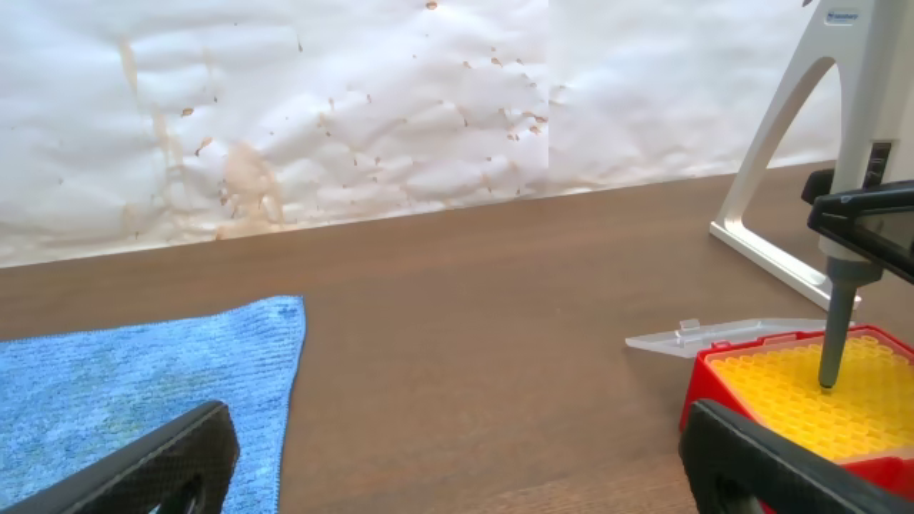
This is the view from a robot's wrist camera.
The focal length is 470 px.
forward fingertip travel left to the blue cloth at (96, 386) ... 18.6cm
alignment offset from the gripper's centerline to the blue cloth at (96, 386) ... 28.6cm to the left and 17.4cm down
